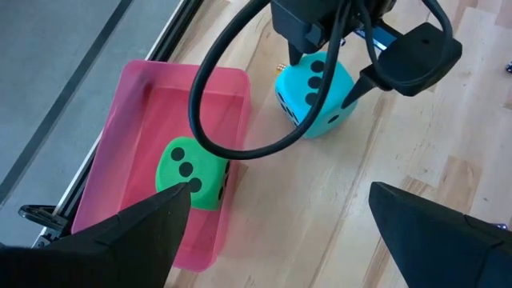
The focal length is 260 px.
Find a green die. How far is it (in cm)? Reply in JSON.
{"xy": [189, 165], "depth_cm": 30.2}
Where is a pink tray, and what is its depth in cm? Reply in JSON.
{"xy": [148, 117], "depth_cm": 41.7}
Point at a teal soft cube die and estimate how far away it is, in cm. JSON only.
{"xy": [299, 79], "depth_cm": 31.5}
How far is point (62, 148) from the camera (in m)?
1.44
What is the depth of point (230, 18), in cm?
44.4
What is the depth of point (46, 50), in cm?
162.7
